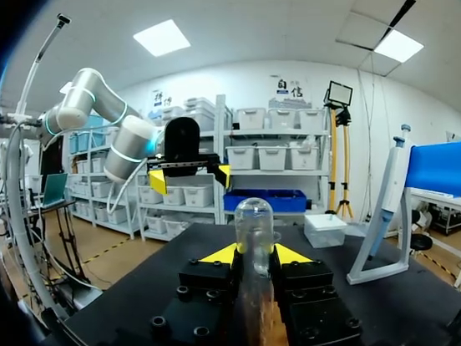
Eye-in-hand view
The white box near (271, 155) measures 0.8 ft across.
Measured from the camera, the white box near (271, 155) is 5.6 ft away.
